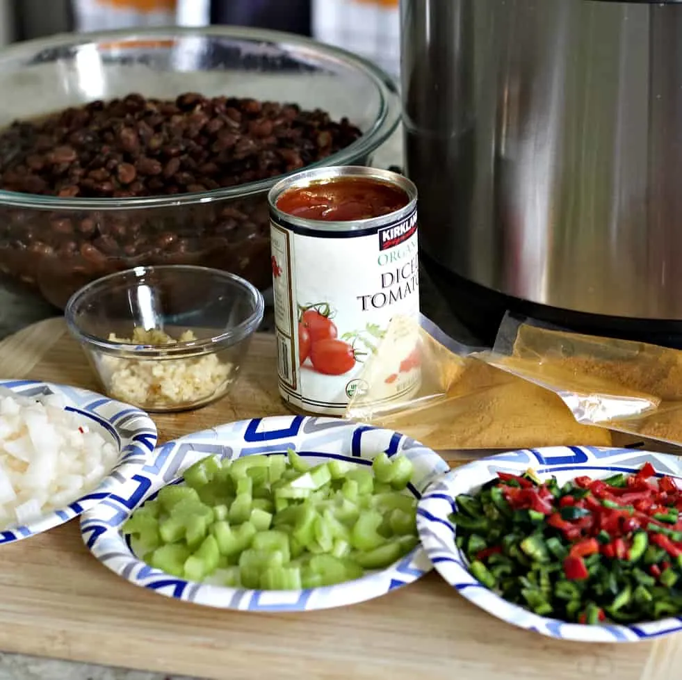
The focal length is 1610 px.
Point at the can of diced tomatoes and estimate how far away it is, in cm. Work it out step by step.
Position in the image: (343, 283)
Opposite edges: (337, 414), (347, 166)
Size in pixels = √((347 - 337)² + (414 - 166)²) = 248 px
Actual size ≈ 12.2 cm
Depth = focal length × actual size / size in pixels = 1610 × 12.2 / 248 = 79.2 cm
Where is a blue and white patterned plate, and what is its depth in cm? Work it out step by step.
Position in the image: (253, 443)
Opposite edges: (83, 535), (448, 468)
Size in pixels = √((448 - 83)² + (535 - 468)²) = 371 px
Actual size ≈ 17.2 cm
Depth = focal length × actual size / size in pixels = 1610 × 17.2 / 371 = 74.6 cm
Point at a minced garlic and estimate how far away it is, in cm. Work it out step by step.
Position in the image: (164, 373)
Opposite edges: (103, 368), (231, 380)
Size in pixels = √((231 - 103)² + (380 - 368)²) = 129 px
Actual size ≈ 6.6 cm
Depth = focal length × actual size / size in pixels = 1610 × 6.6 / 129 = 82.4 cm
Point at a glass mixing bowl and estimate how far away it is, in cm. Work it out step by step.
Position in the image: (176, 315)
Opposite edges: (73, 336), (256, 329)
Size in pixels = √((256 - 73)² + (336 - 329)²) = 183 px
Actual size ≈ 9.8 cm
Depth = focal length × actual size / size in pixels = 1610 × 9.8 / 183 = 86.2 cm
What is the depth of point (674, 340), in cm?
80.2
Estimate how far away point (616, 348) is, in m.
0.810
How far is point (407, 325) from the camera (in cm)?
80.4
